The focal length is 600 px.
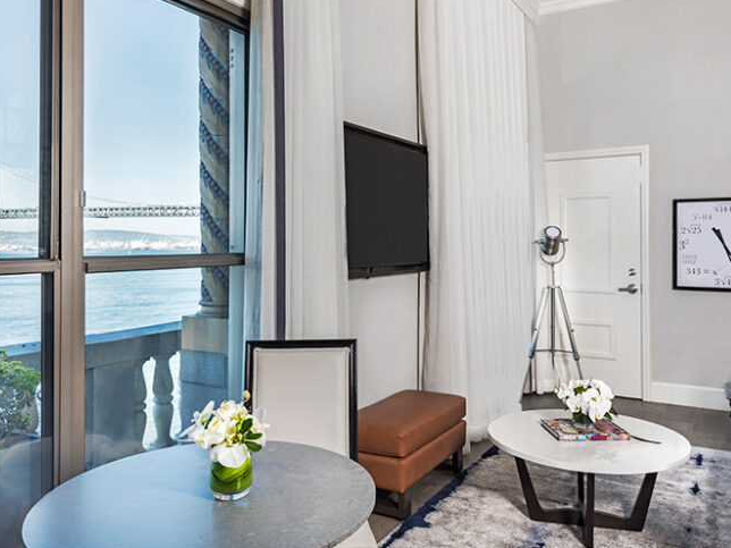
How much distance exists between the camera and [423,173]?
374 cm

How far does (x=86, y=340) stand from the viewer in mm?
2103

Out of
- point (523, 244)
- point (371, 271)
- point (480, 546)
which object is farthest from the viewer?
point (523, 244)

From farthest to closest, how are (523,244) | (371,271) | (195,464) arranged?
(523,244) → (371,271) → (195,464)

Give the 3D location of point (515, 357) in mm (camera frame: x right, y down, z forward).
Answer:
(1153, 643, 4604)

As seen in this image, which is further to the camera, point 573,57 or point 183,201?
point 573,57

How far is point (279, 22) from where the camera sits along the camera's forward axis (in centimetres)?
259

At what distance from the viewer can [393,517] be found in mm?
2783

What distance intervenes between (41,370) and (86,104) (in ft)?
2.99

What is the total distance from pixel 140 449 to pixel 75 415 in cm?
35

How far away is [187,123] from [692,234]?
157 inches

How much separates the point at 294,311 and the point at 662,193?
3.59 m

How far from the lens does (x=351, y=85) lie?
329 centimetres

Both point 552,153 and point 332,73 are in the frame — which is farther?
point 552,153

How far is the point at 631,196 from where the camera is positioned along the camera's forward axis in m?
4.97

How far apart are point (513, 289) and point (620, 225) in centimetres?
120

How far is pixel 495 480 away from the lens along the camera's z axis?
319 cm

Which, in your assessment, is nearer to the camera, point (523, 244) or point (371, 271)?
point (371, 271)

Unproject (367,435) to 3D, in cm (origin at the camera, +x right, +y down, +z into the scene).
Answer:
(1, 75, 281)

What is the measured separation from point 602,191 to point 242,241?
3578 mm

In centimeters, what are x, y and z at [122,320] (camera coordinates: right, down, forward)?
(-89, 17, 222)

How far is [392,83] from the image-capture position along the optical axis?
12.0 ft

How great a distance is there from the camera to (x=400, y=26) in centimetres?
374
